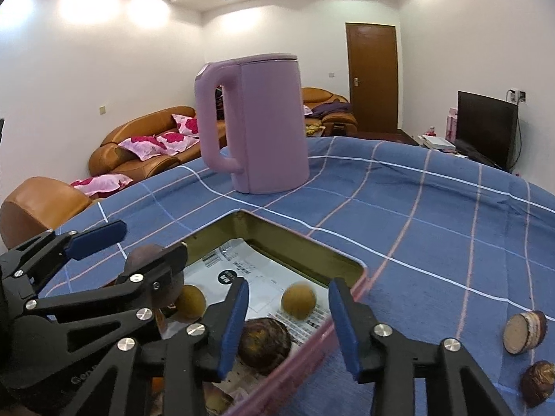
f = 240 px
the round brown fruit located at x=298, y=302 width:
0.026 metres
the round brown fruit located at x=298, y=302 distance from viewpoint:
0.176 metres
closest to lens, the cloth located at x=335, y=106 or the dark brown fruit located at x=265, y=339:
the dark brown fruit
